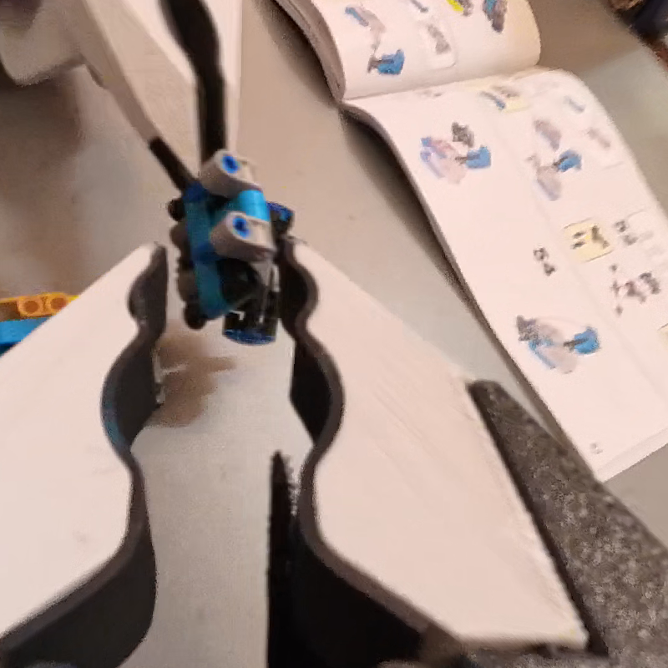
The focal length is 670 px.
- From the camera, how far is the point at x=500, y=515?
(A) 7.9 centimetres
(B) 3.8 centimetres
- A
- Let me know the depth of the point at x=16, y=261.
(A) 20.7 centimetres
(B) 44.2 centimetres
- A
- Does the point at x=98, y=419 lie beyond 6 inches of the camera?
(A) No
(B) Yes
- A
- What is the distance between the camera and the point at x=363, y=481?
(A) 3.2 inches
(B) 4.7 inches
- A
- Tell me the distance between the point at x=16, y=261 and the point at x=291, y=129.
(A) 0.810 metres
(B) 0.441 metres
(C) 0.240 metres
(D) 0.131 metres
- D
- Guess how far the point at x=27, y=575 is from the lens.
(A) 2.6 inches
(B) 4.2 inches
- A
